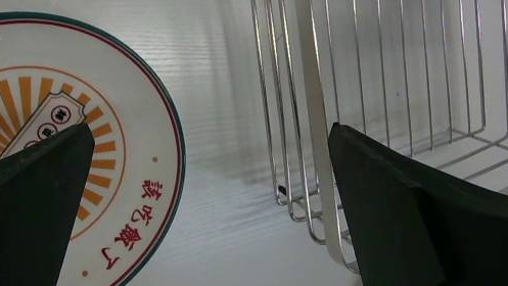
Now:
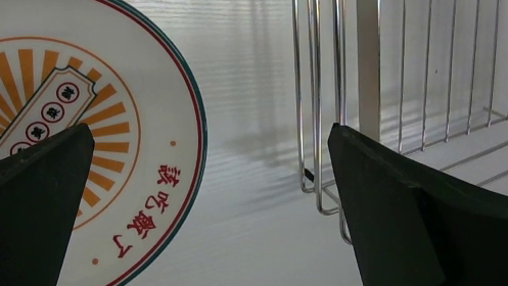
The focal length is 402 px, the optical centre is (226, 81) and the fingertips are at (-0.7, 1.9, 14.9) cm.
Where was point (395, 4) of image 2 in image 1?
[347, 36]
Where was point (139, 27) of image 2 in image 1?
[123, 56]
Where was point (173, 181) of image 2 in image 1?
[156, 194]
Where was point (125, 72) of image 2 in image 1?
[110, 96]
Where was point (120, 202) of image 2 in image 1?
[108, 216]
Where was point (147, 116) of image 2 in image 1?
[131, 135]
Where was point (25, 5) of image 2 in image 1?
[25, 39]
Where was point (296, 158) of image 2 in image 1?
[270, 176]
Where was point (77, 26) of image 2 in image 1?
[69, 55]
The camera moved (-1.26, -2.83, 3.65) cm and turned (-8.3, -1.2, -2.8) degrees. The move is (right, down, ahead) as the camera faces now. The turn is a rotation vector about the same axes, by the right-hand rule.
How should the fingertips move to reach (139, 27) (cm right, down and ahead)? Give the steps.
Match in image 1: (123, 56)
Lens distortion: small
Without the rotation = (123, 56) rotated by (8.3, 1.2, 2.8) degrees = (133, -8)
Parallax in y = -8 - 27 = -35 px
Pixels from centre = -8 - 81 = -89 px
Depth = (focal length * move down - pixels from centre * move ahead) / parallax = (402 * (-2.83) - (-89) * 3.65) / (-35) = (-1137.66 - (-324.85)) / (-35) = -812.81 / (-35) = 23.2 cm
Right of the camera = (x - centre x) * depth / focal length = (139 - 226) * 23.2 / 402 = -5.0 cm
Down from the camera = (y - centre y) * depth / focal length = (27 - 81) * 23.2 / 402 = -3.1 cm
From the fingertips = (right, down, depth) - fingertips = (-5.0, -3.1, 23.2) - (-0.7, 1.9, 14.9) = (-4.3, -5.0, 8.3) cm
If I closed now, would that point be between the fingertips? no
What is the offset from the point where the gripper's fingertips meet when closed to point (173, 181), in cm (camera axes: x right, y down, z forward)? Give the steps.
Match in image 1: (156, 194)
Lens distortion: small
Without the rotation = (156, 194) rotated by (8.3, 1.2, 2.8) degrees = (163, 130)
Parallax in y = 130 - 181 = -51 px
Pixels from centre = 130 - 81 = 49 px
Depth = (focal length * move down - pixels from centre * move ahead) / parallax = (402 * (-2.83) - 49 * 3.65) / (-51) = (-1137.66 - 178.85) / (-51) = -1316.51 / (-51) = 25.8 cm
Right of the camera = (x - centre x) * depth / focal length = (173 - 226) * 25.8 / 402 = -3.4 cm
Down from the camera = (y - centre y) * depth / focal length = (181 - 81) * 25.8 / 402 = 6.4 cm
From the fingertips = (right, down, depth) - fingertips = (-3.4, 6.4, 25.8) - (-0.7, 1.9, 14.9) = (-2.7, 4.5, 10.9) cm
If I closed now, would that point be between the fingertips? no
